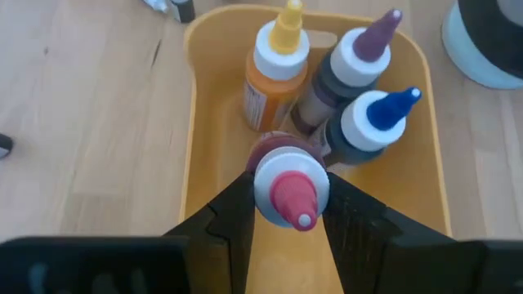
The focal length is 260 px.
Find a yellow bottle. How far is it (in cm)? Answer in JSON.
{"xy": [276, 58], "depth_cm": 12.9}
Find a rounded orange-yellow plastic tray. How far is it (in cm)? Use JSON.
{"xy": [291, 268], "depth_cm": 19.4}
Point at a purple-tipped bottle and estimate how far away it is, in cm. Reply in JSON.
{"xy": [351, 69], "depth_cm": 12.9}
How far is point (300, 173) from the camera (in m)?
0.091
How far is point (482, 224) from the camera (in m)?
0.219
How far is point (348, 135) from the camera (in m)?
0.129
